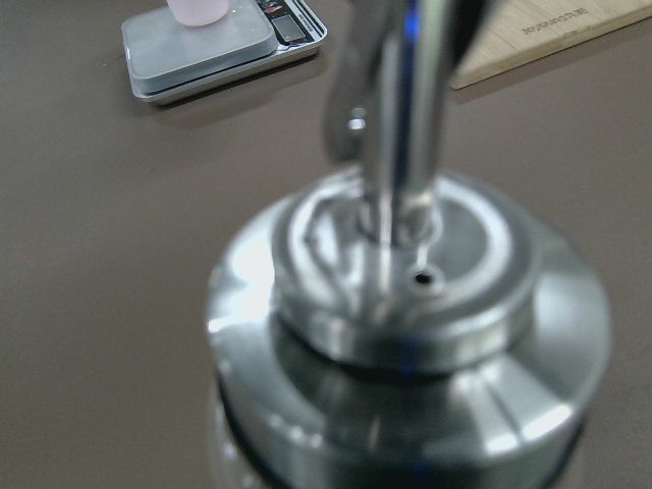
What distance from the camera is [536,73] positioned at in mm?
423

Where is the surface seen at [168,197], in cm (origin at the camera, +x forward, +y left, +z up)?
(39.0, 13.1, 3.8)

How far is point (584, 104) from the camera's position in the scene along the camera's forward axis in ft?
1.277

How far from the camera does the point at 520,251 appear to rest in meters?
0.169

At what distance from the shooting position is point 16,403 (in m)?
0.290

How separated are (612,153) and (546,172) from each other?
0.174ft

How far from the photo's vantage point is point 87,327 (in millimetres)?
319

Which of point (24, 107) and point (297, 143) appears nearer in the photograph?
point (297, 143)

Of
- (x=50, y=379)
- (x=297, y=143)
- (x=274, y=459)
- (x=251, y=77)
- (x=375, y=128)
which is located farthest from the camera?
(x=251, y=77)

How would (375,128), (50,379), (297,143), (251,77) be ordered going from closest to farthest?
(375,128), (50,379), (297,143), (251,77)

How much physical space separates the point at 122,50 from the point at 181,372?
1.441 feet

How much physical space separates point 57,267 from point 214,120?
0.621 ft

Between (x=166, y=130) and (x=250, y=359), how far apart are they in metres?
0.342

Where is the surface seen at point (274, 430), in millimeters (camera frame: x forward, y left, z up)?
(153, 17, -61)

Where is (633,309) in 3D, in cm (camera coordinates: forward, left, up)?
(27.4, -17.8, -3.9)

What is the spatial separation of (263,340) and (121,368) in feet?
0.565

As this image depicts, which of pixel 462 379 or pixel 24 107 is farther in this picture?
pixel 24 107

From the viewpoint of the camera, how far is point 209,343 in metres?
0.288

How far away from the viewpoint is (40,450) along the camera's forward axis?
0.885 feet

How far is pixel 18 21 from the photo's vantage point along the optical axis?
0.660 metres

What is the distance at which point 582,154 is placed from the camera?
0.355m

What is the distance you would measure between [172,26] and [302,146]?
220mm
